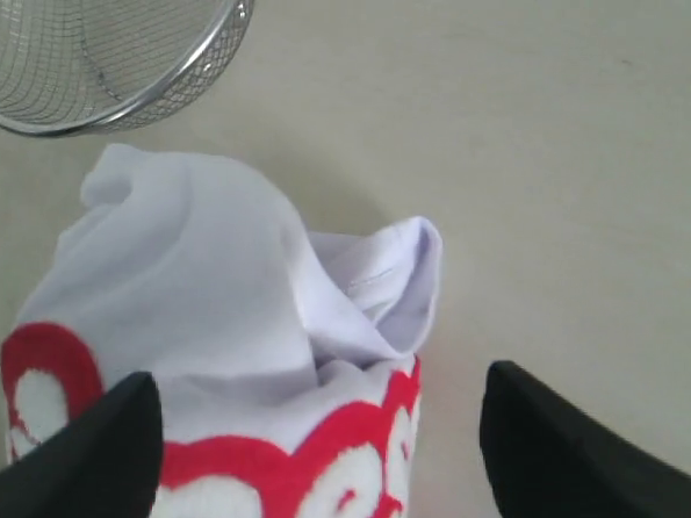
planar gripper move to the basket at (98, 71): Left 0.143m and up 0.054m
the basket at (98, 71) depth (from camera): 0.380m
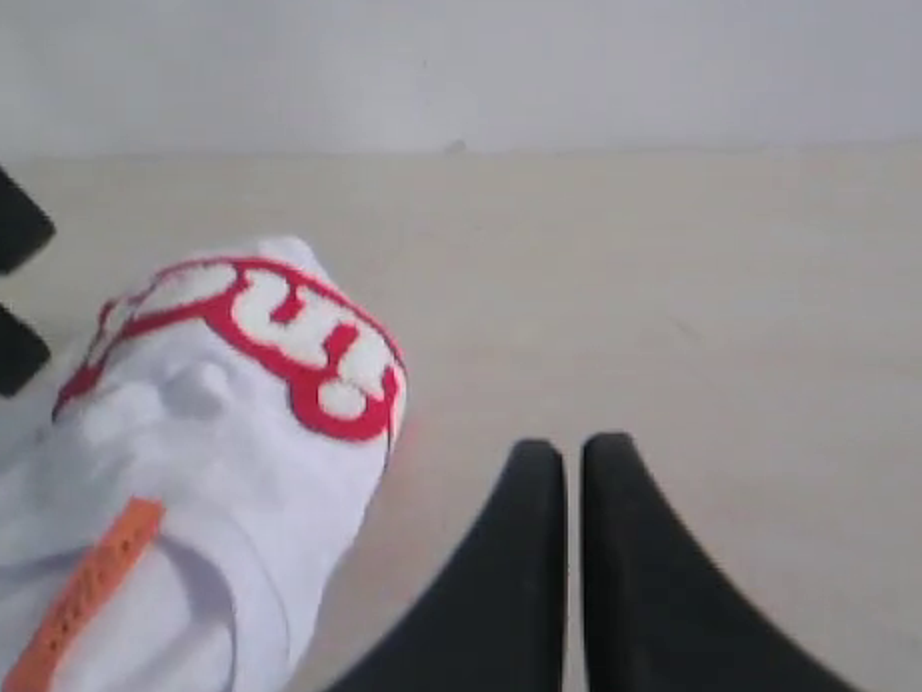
the shirt at (197, 467) depth (from camera): 0.333m
